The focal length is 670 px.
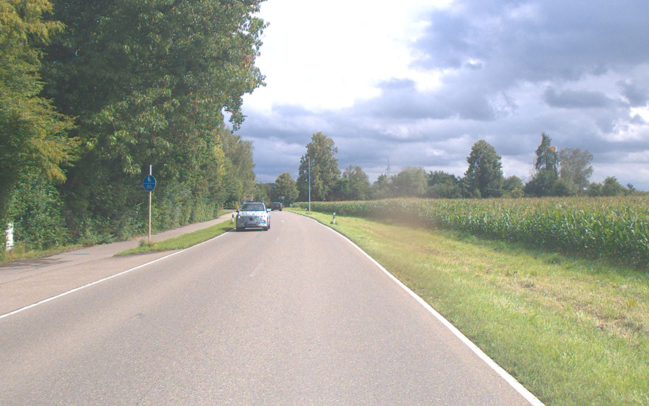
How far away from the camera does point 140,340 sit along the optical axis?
25.3 ft

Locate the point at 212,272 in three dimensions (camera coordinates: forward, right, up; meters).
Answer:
(15.21, -2.54, -1.50)

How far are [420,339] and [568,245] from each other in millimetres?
16851

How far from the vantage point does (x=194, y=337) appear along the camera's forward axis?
7796 millimetres

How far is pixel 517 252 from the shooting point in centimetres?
2389

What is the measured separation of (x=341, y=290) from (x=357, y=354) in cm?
542

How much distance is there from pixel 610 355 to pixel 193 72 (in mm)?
31289

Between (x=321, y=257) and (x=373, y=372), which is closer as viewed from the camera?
(x=373, y=372)

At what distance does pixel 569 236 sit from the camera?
75.3 ft

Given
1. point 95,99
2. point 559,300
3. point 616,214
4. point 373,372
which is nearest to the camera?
point 373,372

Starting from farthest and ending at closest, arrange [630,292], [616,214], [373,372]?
[616,214]
[630,292]
[373,372]

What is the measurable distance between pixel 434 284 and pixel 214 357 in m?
7.14

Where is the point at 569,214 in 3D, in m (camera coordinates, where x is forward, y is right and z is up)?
(22.89, 8.36, -0.37)

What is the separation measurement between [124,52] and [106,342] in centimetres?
2129

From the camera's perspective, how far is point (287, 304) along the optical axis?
10.3 metres

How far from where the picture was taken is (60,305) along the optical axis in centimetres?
1082

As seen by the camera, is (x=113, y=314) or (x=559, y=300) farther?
(x=559, y=300)

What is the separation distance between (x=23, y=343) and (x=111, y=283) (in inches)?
245

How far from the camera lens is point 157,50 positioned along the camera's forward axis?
28.2m

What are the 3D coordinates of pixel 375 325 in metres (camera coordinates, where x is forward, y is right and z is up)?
(8.75, 0.67, -1.51)

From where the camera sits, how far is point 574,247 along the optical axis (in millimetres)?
22579

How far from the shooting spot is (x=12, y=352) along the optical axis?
719 cm

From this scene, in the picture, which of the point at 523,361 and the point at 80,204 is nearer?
the point at 523,361
